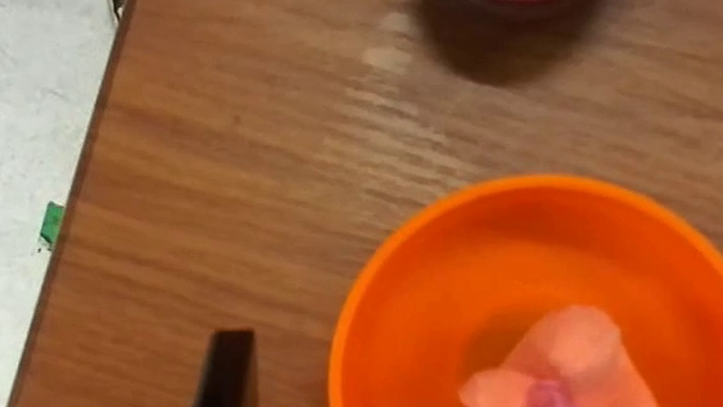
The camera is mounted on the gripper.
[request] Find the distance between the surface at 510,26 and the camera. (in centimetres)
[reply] It's about 23.5 centimetres away.
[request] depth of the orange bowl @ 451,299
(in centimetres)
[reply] Close to 22.1 centimetres.
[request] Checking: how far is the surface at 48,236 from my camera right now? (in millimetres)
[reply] About 1015 millimetres from the camera.
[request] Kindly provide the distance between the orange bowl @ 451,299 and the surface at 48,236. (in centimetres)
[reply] About 87.3 centimetres, straight-line.
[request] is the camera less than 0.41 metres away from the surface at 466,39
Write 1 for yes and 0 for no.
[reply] 1
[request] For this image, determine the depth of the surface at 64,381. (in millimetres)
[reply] 228 millimetres, roughly.
